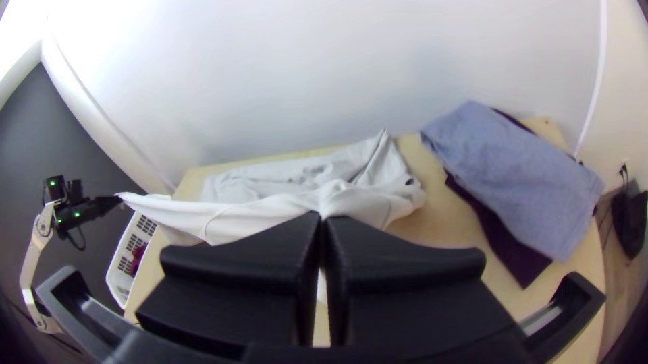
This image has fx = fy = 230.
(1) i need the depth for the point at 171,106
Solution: 69.2 cm
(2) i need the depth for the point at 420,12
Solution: 35.8 cm
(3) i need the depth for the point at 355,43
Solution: 44.3 cm
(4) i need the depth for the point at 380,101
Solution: 53.5 cm
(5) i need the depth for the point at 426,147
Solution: 36.7 cm
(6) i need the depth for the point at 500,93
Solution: 42.5 cm
